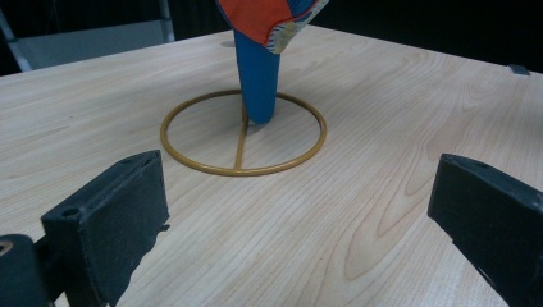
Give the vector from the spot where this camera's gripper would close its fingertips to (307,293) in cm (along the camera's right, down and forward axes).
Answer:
(0.9, 6.5, 3.0)

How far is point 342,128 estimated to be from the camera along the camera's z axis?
0.279 meters

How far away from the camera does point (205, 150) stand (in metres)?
0.242

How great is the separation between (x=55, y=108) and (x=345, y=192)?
313 millimetres

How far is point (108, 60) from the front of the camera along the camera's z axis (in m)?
0.425

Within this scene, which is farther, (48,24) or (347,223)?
(48,24)

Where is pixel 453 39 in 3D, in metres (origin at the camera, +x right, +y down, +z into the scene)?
(0.462, -0.291, 0.698)

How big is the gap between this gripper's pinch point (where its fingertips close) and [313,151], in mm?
130

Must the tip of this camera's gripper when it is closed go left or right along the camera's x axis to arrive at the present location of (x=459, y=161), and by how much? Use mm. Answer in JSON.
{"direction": "right", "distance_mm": 46}

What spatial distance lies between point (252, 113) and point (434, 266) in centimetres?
18.2

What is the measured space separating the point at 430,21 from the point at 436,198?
0.850m

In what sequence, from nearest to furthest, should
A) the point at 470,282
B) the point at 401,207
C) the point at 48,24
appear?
the point at 470,282 < the point at 401,207 < the point at 48,24

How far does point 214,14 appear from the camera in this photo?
2.361 meters

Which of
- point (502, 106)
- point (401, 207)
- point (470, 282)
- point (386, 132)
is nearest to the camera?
point (470, 282)

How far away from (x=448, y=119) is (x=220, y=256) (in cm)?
28.3

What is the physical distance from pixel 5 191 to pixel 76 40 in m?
1.585

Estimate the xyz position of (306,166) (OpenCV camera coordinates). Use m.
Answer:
(0.029, 0.011, 0.228)

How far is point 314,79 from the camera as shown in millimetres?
384

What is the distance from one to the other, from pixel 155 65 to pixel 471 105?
0.429 metres

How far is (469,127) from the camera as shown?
290 millimetres

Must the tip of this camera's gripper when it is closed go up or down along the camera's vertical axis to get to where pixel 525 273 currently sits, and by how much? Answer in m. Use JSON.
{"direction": "down", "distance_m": 0.019}

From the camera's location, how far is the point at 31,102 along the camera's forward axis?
306mm

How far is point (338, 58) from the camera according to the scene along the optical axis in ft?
1.542

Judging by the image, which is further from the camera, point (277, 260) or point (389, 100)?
point (389, 100)

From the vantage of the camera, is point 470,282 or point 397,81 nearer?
point 470,282

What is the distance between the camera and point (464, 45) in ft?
2.218

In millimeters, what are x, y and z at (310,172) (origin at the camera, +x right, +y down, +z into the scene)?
(31, 15, 223)
